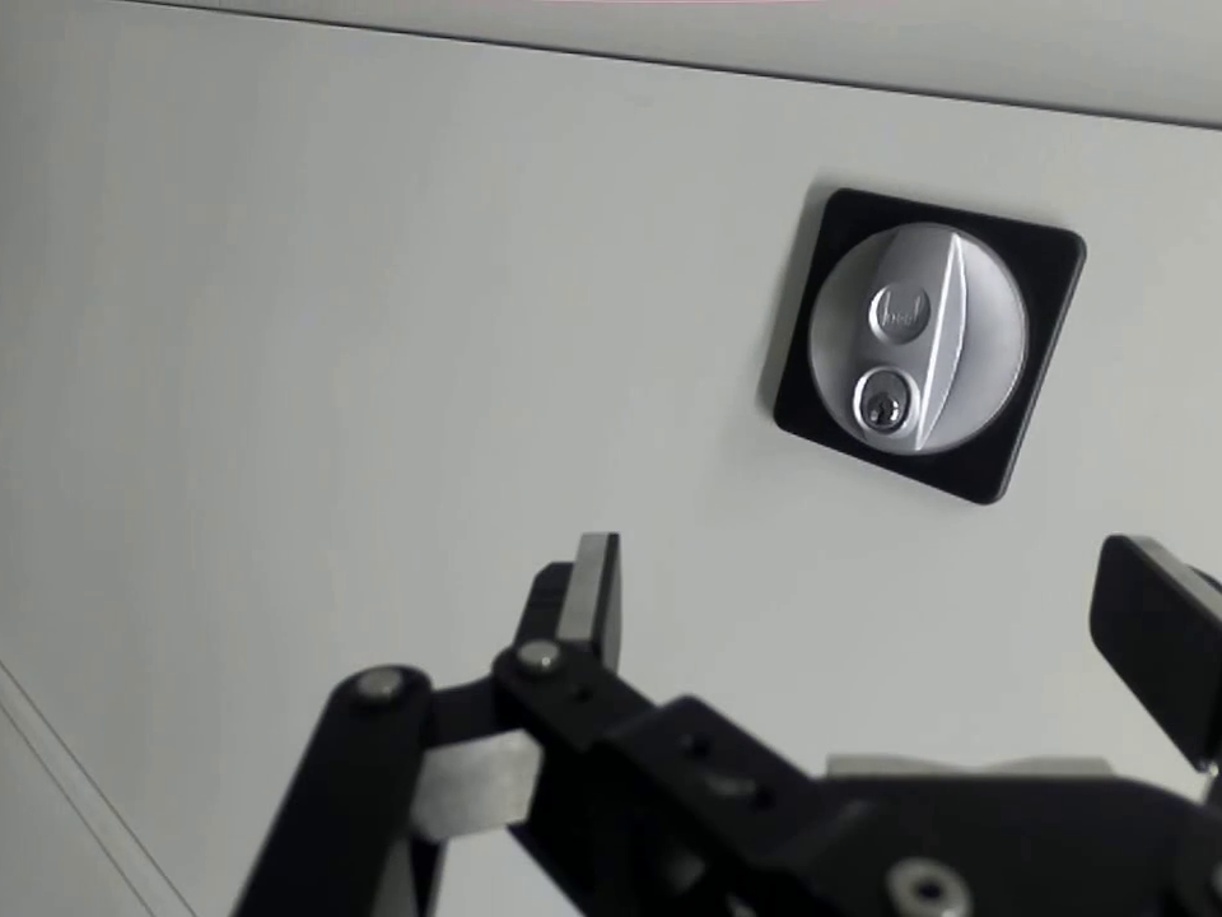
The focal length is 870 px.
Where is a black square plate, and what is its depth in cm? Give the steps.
Pixel: (1032, 275)
Edges: (874, 464), (961, 209)
Size in the image = √((961 − 874)² + (464 − 209)²) = 269 px
Physical size ≈ 9.1 cm
Distance from the camera = focal length × physical size ÷ size in the image = 870 × 9.1 ÷ 269 = 29.4 cm
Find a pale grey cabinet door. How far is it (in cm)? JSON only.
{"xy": [390, 320], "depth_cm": 46.4}
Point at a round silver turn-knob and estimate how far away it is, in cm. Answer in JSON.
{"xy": [917, 338], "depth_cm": 28.7}
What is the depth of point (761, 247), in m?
0.34
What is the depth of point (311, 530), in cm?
51.8
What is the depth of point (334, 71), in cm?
48.4
